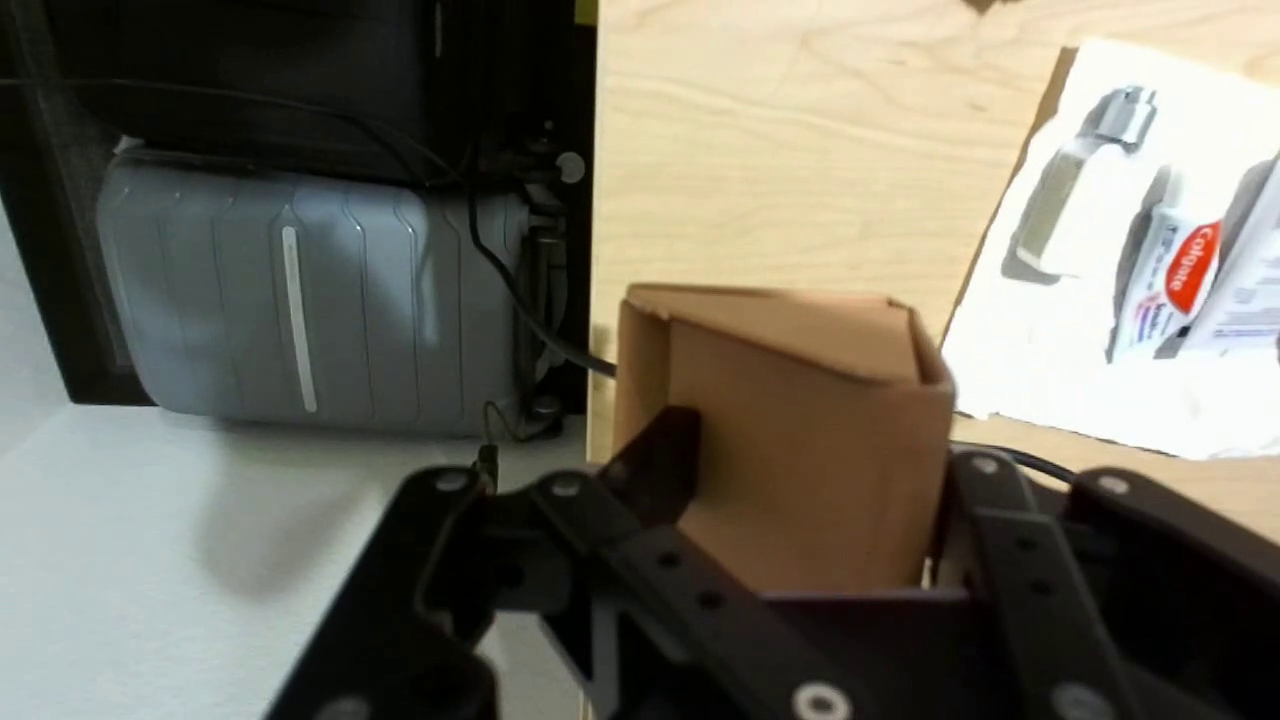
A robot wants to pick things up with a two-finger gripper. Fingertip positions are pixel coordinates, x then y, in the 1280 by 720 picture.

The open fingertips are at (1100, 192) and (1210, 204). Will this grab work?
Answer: No

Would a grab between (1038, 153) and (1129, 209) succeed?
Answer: Yes

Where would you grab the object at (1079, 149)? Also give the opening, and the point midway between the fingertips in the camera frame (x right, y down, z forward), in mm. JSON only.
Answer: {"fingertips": [[1012, 267], [1159, 85]], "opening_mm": 90, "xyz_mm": [191, -79, 320]}

